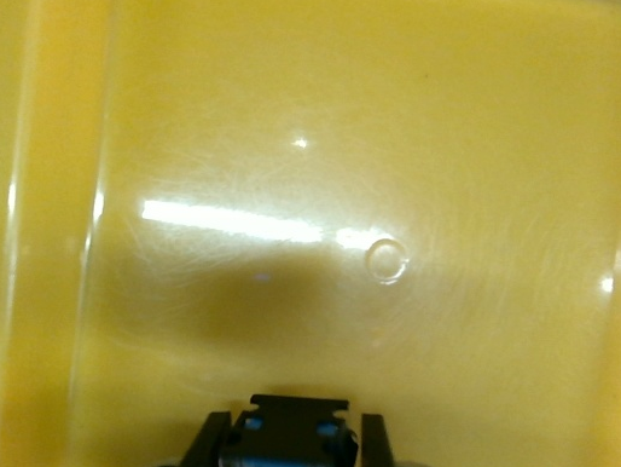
Depth-wise, along the approach, the button lies in front of the fingers by 0.8 inches.
Horizontally, the button is offset from the gripper to the right.
